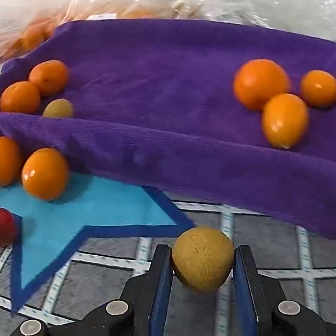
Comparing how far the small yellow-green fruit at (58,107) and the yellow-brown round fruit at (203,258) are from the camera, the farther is the small yellow-green fruit.
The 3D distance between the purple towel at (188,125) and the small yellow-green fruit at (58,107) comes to ten centimetres.
